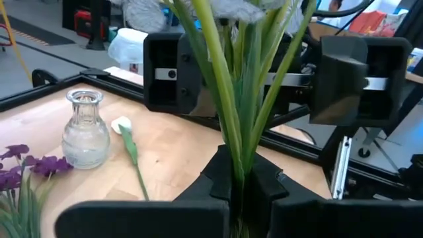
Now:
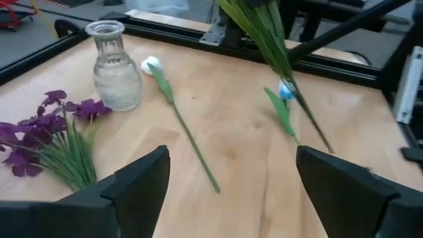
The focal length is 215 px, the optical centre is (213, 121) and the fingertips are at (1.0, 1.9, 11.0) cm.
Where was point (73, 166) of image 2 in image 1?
[17, 230]
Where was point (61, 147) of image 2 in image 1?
[9, 207]
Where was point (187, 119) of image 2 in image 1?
[148, 183]
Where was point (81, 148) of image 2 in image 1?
[31, 209]
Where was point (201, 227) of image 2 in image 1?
out of view
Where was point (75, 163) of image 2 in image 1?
[20, 227]
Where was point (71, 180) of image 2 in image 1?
out of view
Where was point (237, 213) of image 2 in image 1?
out of view
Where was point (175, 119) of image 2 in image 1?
[136, 182]
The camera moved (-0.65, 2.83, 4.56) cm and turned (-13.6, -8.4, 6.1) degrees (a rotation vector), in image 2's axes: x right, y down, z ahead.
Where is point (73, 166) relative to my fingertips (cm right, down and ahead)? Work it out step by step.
In image 1: (17, 230)
Lens distortion: small
With the camera's turn undone = (17, 230) rotated by (13.6, 8.4, -6.1) degrees = (89, 179)
Parallax in x = 89 - 73 = 16 px
Pixels from centre = 89 - 213 = -124 px
Depth = (focal length · move right - pixels from centre · move ahead) / parallax = (215 · (-0.65) - (-124) · 4.56) / 16 = (-139.75 - (-565.44)) / 16 = 425.69 / 16 = 26.6 cm
Right of the camera ≈ -17.5 cm
Down from the camera ≈ 5.6 cm
From the fingertips = (right, down, depth) - fingertips = (-17.5, 5.6, 26.6) - (1.0, 1.9, 11.0) = (-18.5, 3.7, 15.6) cm
Would closing now pinch that exact spot? no
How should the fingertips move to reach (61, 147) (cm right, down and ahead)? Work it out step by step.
In image 1: (9, 207)
Lens distortion: small
With the camera's turn undone = (9, 207) rotated by (13.6, 8.4, -6.1) degrees = (78, 162)
Parallax in x = 78 - 61 = 17 px
Pixels from centre = 78 - 213 = -135 px
Depth = (focal length · move right - pixels from centre · move ahead) / parallax = (215 · (-0.65) - (-135) · 4.56) / 17 = (-139.75 - (-615.6)) / 17 = 475.85 / 17 = 28.0 cm
Right of the camera ≈ -20.0 cm
Down from the camera ≈ 3.5 cm
From the fingertips = (right, down, depth) - fingertips = (-20.0, 3.5, 28.0) - (1.0, 1.9, 11.0) = (-21.0, 1.6, 17.0) cm
Would closing now pinch that exact spot? no
